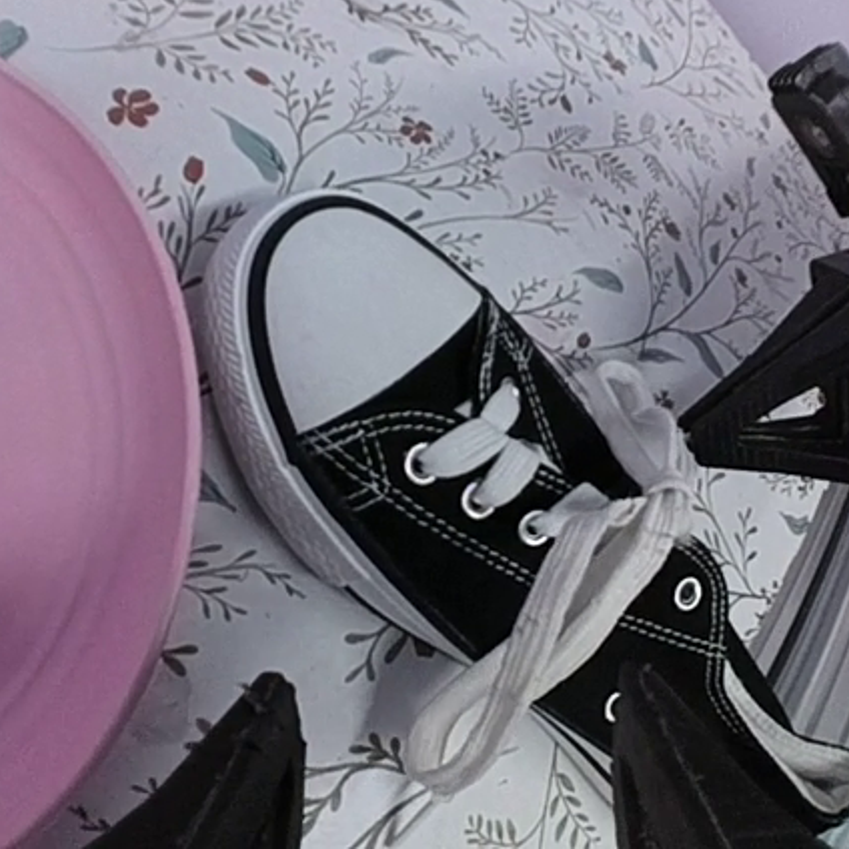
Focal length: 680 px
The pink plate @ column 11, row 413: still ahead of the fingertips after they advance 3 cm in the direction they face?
yes
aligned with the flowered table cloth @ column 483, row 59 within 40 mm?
no
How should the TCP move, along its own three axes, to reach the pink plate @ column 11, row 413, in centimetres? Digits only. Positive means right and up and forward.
(-10.0, 2.0, 4.9)
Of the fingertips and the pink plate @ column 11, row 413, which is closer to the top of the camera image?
the pink plate @ column 11, row 413
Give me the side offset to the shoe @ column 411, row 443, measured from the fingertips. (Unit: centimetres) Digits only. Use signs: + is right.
-1.0
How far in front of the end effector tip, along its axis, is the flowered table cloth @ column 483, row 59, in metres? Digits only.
0.255
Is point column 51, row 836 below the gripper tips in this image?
yes
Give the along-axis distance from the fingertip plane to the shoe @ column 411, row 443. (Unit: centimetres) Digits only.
6.2
